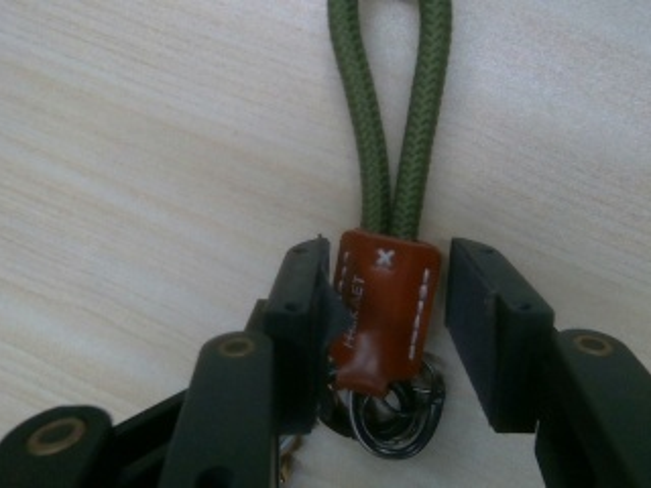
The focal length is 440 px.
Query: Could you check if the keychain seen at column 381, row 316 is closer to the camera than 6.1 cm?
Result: no
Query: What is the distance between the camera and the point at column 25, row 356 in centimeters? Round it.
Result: 15 cm
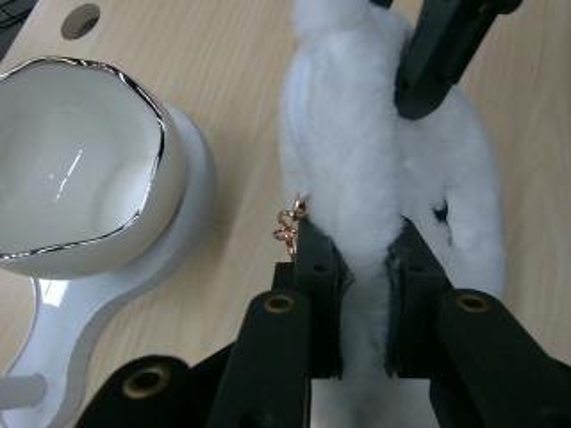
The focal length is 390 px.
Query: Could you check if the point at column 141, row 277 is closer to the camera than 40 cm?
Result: yes
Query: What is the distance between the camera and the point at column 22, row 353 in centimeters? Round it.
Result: 28 cm
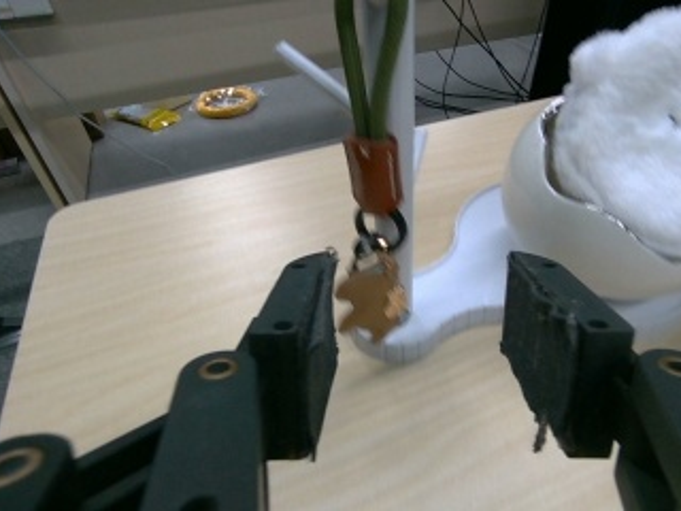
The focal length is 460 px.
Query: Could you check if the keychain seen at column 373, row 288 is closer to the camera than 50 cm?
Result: yes
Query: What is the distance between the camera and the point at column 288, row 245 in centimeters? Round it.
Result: 36 cm
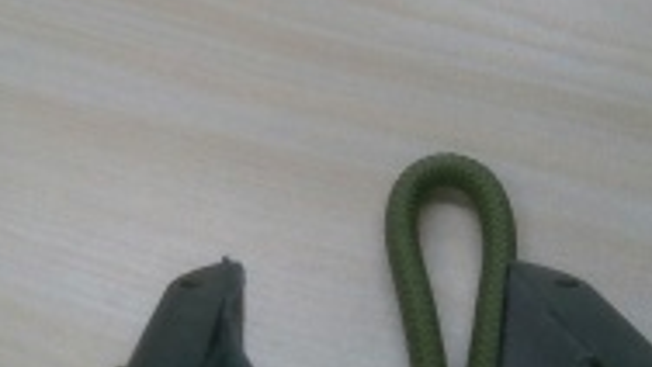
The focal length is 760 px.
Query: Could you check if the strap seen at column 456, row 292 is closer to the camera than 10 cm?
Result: no
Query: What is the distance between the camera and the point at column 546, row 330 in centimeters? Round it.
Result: 9 cm
